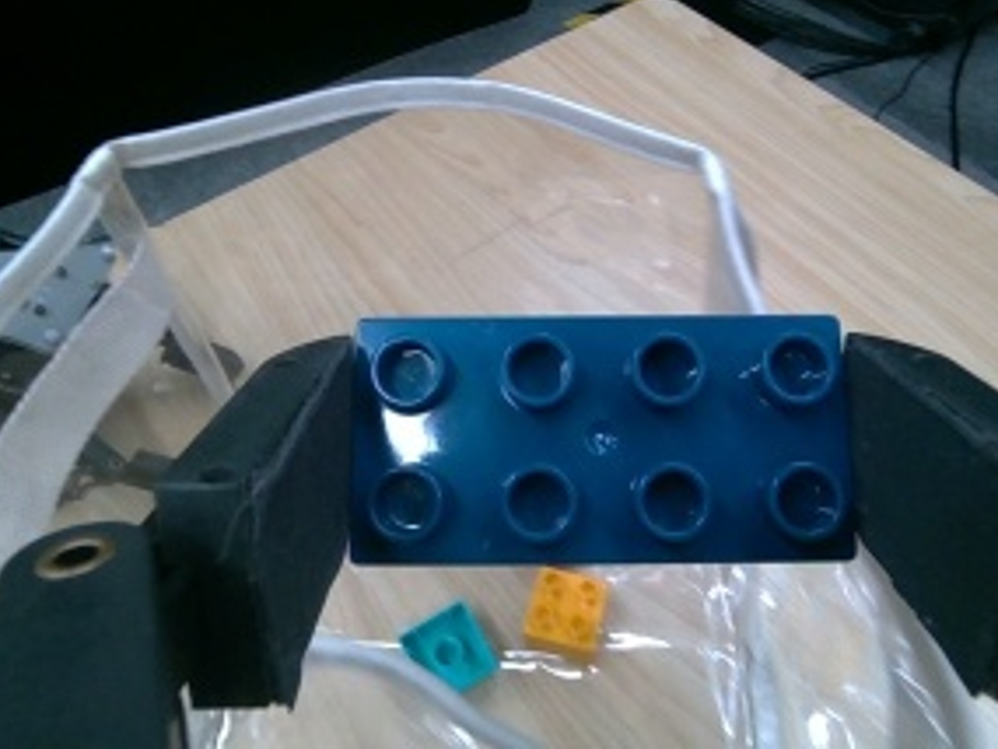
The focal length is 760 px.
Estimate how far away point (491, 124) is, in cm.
55.6
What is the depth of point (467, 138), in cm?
54.8
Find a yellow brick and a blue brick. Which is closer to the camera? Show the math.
Yellow brick: at (562, 624), depth ≈ 32.3 cm
Blue brick: at (576, 442), depth ≈ 9.5 cm
Comparison: 9.5 < 32.3
Closer: blue brick
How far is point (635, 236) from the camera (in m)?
0.48
